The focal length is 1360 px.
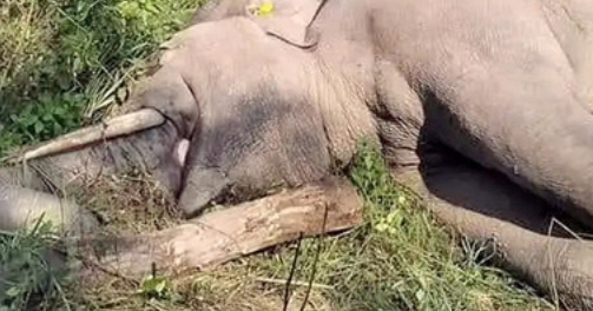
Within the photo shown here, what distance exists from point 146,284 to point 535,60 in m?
1.32

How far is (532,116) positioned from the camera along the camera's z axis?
3726 millimetres

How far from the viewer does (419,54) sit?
12.7 ft

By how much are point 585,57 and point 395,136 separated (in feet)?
2.03

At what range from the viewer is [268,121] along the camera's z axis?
3816 mm

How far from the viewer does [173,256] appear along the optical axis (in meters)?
3.32

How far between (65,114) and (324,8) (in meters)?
0.88

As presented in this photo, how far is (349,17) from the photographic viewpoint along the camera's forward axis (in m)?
3.83

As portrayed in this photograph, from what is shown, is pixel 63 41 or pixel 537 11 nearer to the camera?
pixel 63 41

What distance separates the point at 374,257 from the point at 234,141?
0.58 m

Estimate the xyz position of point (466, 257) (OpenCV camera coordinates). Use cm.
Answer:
(45, 27, 358)

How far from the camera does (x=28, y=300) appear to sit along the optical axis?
3178 millimetres

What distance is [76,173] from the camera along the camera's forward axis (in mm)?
3292

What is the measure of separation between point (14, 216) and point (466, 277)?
1.13 meters

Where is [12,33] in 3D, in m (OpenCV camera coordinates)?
(-0.66, -0.28, 3.17)

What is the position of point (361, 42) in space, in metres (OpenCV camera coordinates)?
(0.19, -0.33, 3.94)

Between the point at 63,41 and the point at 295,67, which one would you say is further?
the point at 295,67

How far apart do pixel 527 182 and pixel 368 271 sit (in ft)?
1.92

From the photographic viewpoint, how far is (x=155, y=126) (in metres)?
3.55

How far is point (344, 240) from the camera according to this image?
341cm
